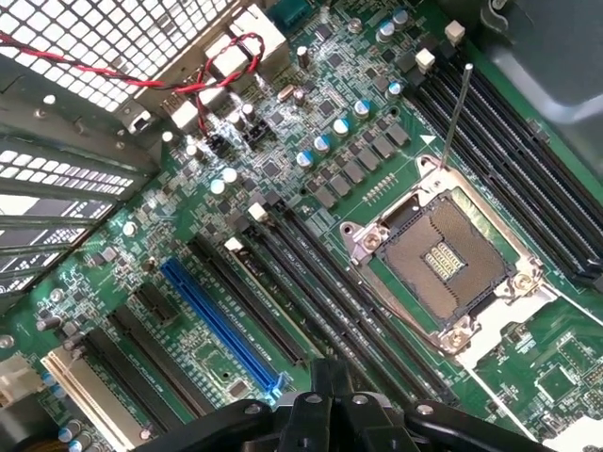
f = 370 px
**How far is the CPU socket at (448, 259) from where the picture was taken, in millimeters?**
206 millimeters.

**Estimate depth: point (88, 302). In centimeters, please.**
21.6 centimeters.

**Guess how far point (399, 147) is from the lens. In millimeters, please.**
206 millimeters.

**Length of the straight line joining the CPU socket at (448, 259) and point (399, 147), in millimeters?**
68 millimeters.

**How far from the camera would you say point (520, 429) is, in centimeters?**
20.4 centimeters.

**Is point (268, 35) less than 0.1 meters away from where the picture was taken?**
No.

